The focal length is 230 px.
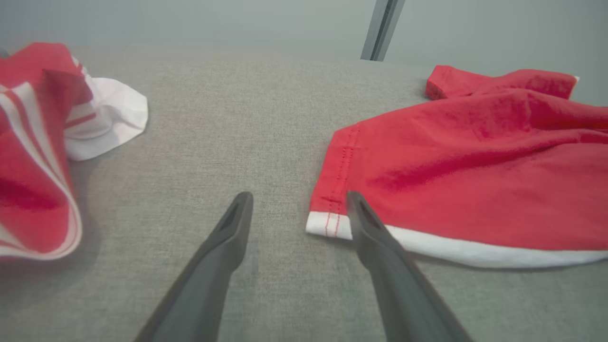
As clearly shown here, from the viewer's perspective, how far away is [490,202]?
5.99 inches

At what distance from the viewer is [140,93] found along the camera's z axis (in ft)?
0.664

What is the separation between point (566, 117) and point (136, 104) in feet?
1.179

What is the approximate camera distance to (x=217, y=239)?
0.077 m

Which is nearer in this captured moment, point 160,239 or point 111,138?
point 160,239

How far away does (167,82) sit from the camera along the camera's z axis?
0.730 feet

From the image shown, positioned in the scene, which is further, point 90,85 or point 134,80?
point 134,80

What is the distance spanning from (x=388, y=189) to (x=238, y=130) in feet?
0.386

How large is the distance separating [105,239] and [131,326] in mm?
47

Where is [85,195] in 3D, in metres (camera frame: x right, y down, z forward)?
(-0.124, 0.008, 0.128)

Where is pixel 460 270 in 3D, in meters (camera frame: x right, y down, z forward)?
(0.090, 0.051, 0.133)

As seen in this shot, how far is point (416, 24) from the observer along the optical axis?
0.590m

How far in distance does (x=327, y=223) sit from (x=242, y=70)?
8.54 inches

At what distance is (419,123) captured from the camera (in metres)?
0.170

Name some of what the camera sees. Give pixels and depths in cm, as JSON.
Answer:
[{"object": "stitched white hem", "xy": [451, 247], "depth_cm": 13.0}]

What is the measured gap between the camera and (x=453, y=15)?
22.72 inches

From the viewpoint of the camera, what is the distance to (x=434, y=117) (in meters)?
0.175

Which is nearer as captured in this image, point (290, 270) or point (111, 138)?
point (290, 270)
